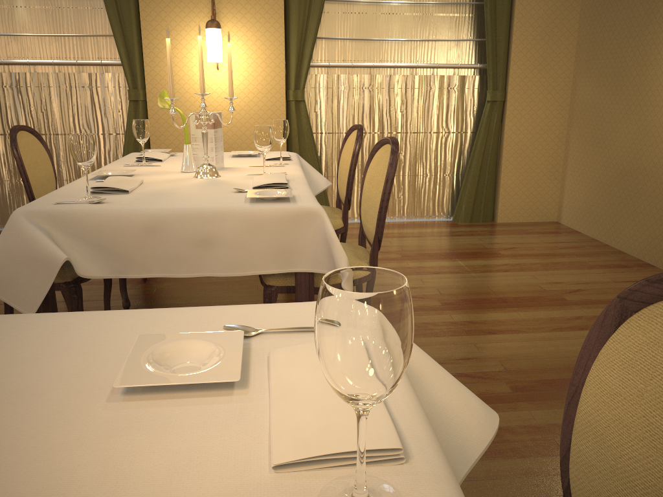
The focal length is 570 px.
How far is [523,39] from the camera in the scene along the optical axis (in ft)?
15.4

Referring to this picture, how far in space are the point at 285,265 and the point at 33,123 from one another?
140 inches

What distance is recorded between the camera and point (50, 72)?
14.8 feet

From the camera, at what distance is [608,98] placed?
432 centimetres

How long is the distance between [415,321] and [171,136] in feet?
8.83

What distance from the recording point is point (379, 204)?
2.23 metres

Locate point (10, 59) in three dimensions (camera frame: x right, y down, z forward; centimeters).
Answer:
(-252, -149, 451)

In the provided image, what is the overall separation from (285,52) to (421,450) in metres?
4.35

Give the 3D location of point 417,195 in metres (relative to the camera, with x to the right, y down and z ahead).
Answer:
(0.77, -0.47, 5.12)

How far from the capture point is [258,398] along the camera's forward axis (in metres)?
0.74

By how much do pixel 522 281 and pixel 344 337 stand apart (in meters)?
3.29

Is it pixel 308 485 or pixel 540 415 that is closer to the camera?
pixel 308 485

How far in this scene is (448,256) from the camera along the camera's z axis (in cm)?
405

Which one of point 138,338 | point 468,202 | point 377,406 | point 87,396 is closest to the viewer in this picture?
point 377,406

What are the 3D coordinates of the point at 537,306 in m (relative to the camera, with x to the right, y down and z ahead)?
(1.12, 0.32, 3.13)

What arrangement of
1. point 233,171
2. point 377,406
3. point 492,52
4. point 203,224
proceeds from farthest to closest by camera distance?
point 492,52 > point 233,171 > point 203,224 > point 377,406

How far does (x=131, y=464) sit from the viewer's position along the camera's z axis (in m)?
0.61

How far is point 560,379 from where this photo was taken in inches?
92.2

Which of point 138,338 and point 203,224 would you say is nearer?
point 138,338

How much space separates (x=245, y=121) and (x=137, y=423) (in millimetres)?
4141

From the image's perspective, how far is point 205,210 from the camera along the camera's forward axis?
194 centimetres

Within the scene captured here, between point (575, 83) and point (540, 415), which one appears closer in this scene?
point (540, 415)

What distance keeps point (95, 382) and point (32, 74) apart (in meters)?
4.53
